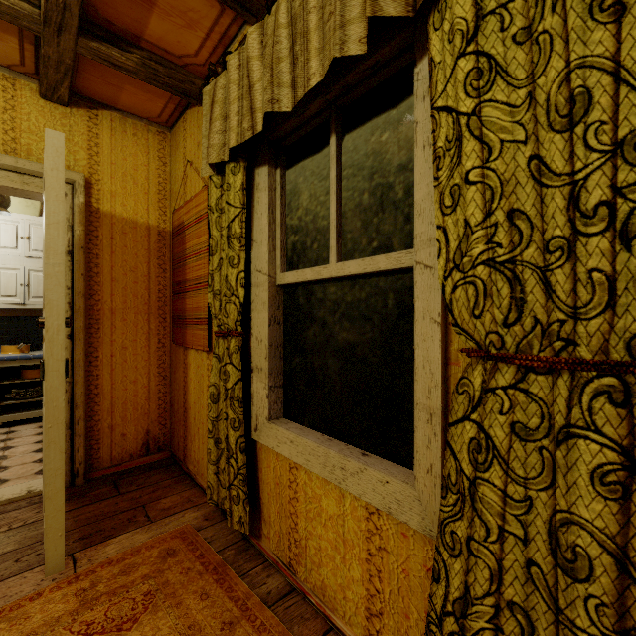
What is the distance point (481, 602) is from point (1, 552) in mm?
2340

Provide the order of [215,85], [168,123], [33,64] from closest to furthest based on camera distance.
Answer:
[215,85] → [33,64] → [168,123]

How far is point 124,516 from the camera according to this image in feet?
6.53

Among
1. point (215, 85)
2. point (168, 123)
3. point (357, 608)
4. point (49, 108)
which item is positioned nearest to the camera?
point (357, 608)

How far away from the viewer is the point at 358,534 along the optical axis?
3.85 feet

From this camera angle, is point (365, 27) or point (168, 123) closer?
point (365, 27)

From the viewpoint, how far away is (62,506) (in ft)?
4.99

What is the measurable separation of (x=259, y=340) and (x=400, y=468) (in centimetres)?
91

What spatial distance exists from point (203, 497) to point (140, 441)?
0.87 m

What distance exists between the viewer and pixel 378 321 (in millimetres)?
1223

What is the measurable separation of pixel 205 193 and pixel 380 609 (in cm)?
236

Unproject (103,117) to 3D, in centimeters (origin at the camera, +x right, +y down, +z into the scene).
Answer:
(-169, -158, 251)

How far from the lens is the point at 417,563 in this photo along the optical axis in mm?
990

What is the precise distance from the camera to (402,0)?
2.81ft

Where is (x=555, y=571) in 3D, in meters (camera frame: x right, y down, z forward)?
(0.48, 0.51, 0.64)

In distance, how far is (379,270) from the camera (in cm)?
117

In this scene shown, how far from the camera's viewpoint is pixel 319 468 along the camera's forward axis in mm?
1298

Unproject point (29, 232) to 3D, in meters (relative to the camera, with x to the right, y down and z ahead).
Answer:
(-3.44, -1.03, 3.79)

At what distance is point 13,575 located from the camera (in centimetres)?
153

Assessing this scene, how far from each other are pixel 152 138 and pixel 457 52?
111 inches

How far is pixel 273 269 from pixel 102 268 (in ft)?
5.56

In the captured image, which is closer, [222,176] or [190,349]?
[222,176]

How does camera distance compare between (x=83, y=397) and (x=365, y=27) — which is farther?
(x=83, y=397)
